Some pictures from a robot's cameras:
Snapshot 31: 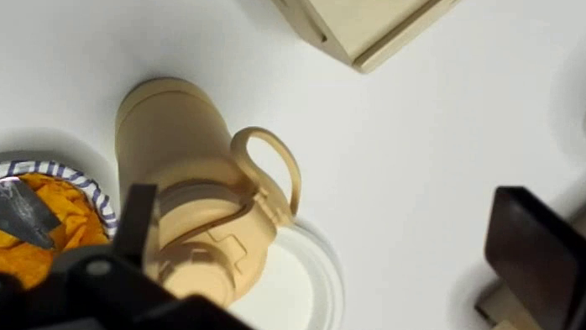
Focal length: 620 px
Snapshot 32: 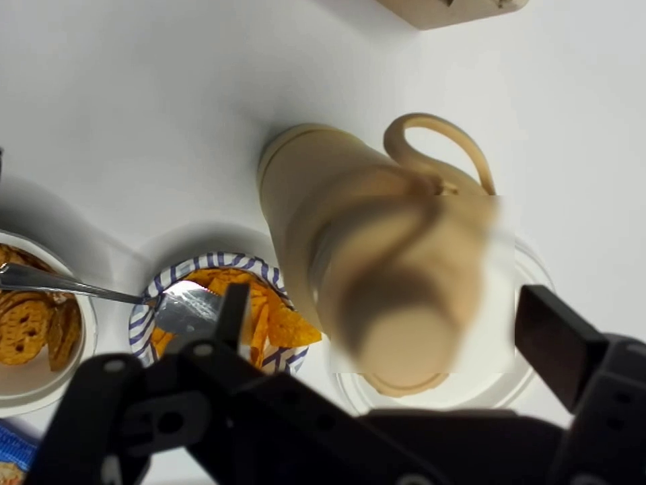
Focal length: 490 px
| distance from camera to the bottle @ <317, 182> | 25 centimeters |
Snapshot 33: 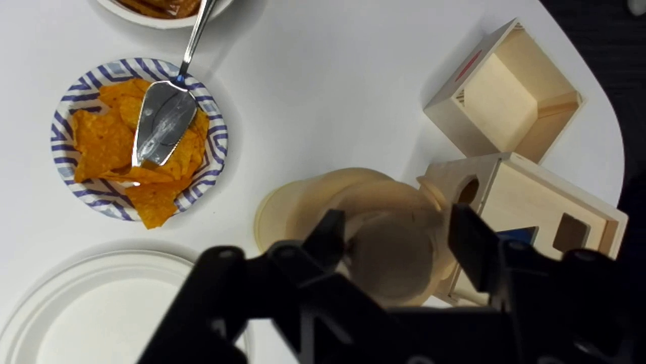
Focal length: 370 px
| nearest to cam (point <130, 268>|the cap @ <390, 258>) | the cap @ <390, 258> |
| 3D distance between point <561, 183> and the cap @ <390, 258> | 25 centimeters |
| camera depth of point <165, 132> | 37 centimeters |
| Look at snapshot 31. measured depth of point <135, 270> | 11 centimeters |
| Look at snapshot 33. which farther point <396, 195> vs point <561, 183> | point <561, 183> |
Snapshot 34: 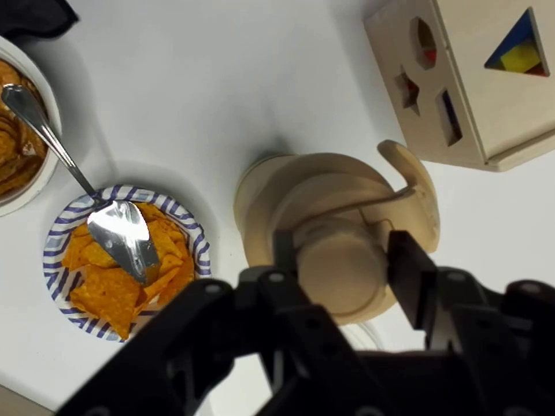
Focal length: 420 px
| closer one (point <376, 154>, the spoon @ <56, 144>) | the spoon @ <56, 144> |
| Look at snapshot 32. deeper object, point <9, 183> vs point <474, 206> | point <9, 183> |
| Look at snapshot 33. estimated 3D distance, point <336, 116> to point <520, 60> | 24 centimeters |
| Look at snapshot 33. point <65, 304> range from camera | 36 centimeters |
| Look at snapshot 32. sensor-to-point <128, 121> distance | 38 centimeters |
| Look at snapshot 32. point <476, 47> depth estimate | 41 centimeters |
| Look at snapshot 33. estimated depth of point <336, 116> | 43 centimeters |
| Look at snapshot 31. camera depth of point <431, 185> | 65 centimeters |
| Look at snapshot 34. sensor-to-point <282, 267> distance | 13 centimeters |
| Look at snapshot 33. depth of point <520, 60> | 46 centimeters |
